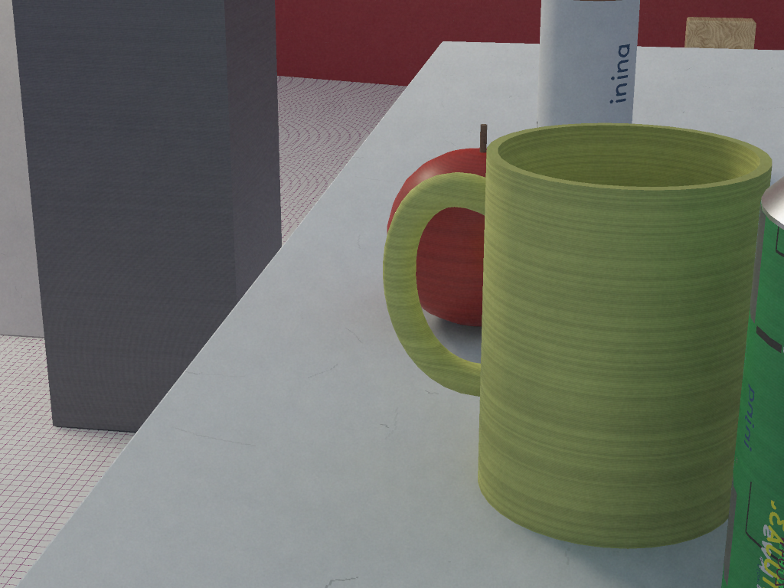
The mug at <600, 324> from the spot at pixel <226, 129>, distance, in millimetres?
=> Measured in 3D, the distance from the mug at <600, 324> to the spot at pixel <226, 129> is 1391 mm.
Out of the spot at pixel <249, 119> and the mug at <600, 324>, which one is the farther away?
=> Comparing how far the spot at pixel <249, 119> and the mug at <600, 324> are from the camera, the farther is the spot at pixel <249, 119>.
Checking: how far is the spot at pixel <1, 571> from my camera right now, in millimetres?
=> The camera is separated from the spot at pixel <1, 571> by 1502 mm.
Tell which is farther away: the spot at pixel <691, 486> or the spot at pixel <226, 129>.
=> Out of the spot at pixel <691, 486> and the spot at pixel <226, 129>, the one further from the camera is the spot at pixel <226, 129>.
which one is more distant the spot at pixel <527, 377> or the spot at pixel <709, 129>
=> Of the spot at pixel <527, 377> and the spot at pixel <709, 129>, the one farther from the camera is the spot at pixel <709, 129>.
